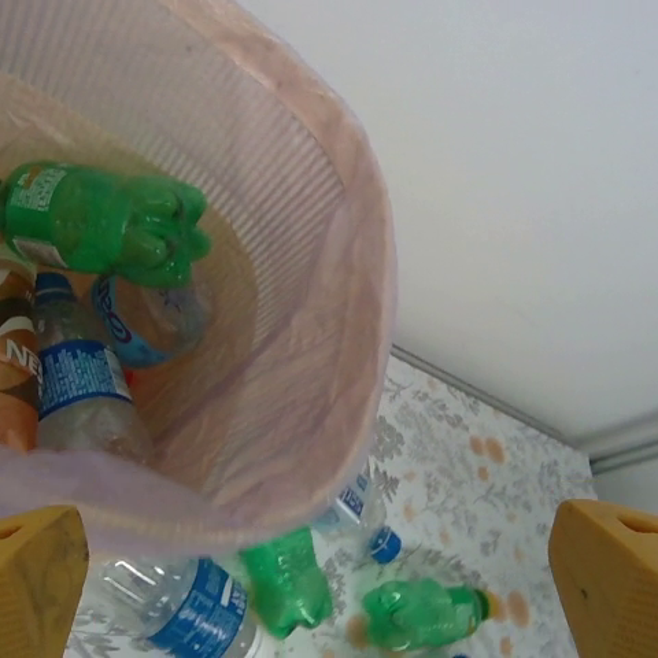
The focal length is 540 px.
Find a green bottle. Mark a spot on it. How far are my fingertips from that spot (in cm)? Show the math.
Where the fingertips would meet: pixel (317, 530), depth ≈ 9.3 cm
Green bottle: pixel (76, 218), depth ≈ 28.3 cm
Forward = object depth − fingertip depth = 28.3 − 9.3 = 19.0 cm
Right of the fingertips ≈ -12.3 cm
Down from the fingertips ≈ -9.3 cm
Total distance = √(forward² + right² + down²) = √(19.0² + (-12.3)² + (-9.3)²) = 24.5 cm
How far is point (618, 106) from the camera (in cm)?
48.1
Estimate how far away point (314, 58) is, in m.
0.464
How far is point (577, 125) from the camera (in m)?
0.498
